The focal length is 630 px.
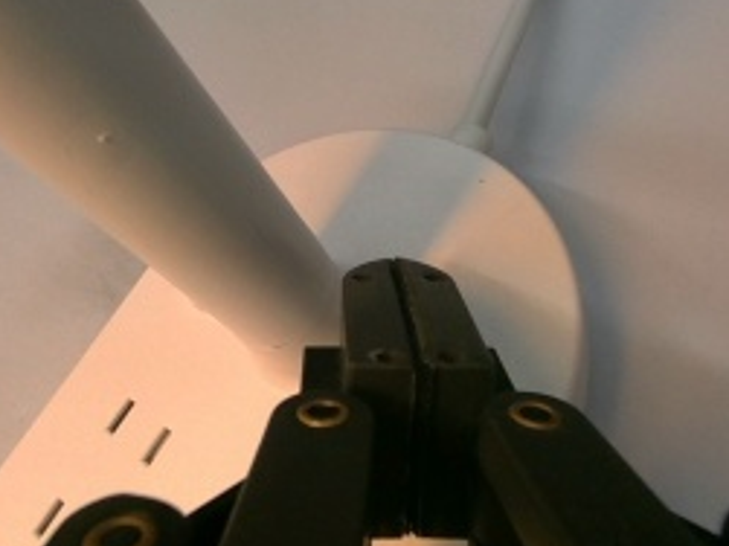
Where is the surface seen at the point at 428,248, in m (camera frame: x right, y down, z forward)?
(0.012, -0.005, 0.126)

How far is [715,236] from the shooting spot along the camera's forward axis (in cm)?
13.8

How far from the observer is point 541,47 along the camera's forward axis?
0.583 feet

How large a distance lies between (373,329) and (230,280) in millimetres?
24

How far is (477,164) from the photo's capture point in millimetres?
132

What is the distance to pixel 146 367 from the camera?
0.134 m

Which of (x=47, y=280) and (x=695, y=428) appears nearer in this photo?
(x=695, y=428)

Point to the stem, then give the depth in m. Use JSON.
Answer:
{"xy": [74, 120], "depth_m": 0.061}

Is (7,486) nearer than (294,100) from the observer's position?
Yes

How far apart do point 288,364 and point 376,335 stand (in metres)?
0.026

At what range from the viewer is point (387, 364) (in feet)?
0.234

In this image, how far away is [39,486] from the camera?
129 millimetres

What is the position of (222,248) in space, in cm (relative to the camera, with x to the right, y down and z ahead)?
(-1.9, -0.3, 8.5)

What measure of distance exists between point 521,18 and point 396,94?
4.1 centimetres

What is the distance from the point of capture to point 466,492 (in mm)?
74

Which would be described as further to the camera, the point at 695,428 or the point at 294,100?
the point at 294,100

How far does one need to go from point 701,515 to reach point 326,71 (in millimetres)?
157

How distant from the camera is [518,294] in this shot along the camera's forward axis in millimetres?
116
